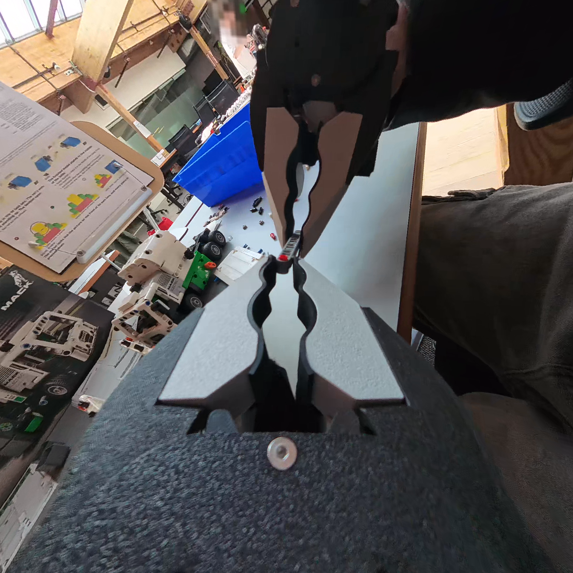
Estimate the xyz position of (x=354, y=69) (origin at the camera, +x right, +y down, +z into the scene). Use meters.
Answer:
(0.039, -0.126, 0.140)

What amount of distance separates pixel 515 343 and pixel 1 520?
66.5 cm

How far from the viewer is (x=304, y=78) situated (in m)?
0.15

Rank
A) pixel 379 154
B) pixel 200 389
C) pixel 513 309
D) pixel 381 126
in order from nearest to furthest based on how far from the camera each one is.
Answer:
pixel 200 389, pixel 381 126, pixel 513 309, pixel 379 154

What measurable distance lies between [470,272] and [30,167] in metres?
0.81

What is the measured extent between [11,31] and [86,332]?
26.255 feet

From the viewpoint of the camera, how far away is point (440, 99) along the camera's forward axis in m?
0.20

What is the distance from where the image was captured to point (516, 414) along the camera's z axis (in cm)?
21.7

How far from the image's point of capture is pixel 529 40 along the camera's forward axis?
6.56 inches

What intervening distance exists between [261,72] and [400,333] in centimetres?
19.4

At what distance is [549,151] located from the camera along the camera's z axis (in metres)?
0.60

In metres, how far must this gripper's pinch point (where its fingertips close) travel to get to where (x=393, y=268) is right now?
0.09

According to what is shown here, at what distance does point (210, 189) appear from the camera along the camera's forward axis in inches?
22.48

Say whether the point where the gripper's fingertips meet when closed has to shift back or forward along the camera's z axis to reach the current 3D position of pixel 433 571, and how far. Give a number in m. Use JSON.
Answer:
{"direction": "back", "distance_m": 0.116}

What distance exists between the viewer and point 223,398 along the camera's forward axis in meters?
0.07

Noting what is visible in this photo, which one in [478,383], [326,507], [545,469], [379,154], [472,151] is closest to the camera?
[326,507]

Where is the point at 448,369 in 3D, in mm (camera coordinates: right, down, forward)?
(250, 128, 371)

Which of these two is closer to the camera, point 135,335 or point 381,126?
point 381,126

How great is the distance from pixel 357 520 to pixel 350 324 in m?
0.06

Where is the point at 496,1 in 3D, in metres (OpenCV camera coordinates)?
(0.138, -0.187, 0.158)

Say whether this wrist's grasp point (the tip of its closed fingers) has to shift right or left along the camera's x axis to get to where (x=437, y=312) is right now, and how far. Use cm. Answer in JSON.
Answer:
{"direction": "right", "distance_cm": 20.6}

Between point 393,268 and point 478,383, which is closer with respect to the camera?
point 393,268

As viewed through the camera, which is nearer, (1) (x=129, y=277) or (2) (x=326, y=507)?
(2) (x=326, y=507)

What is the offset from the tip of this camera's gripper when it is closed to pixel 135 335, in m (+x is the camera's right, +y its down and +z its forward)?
(-0.188, 0.076, 0.147)

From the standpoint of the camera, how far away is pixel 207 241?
423 mm

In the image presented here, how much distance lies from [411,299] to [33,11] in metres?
8.43

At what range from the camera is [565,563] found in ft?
0.48
